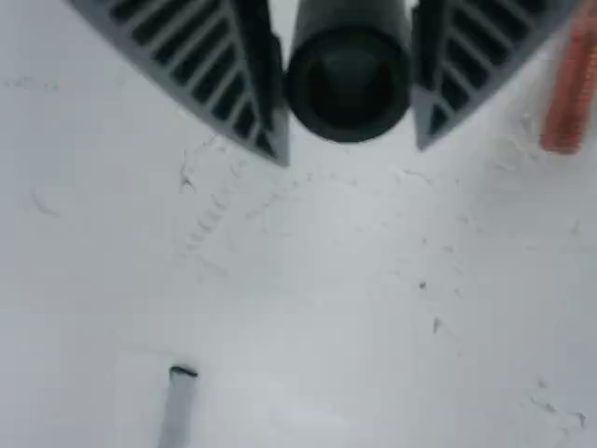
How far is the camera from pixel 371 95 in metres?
0.074

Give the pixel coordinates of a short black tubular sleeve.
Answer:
[346,80]

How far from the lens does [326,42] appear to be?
69mm

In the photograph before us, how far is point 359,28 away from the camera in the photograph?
6.7 cm

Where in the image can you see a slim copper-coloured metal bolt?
[571,90]

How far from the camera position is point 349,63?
7.2 cm
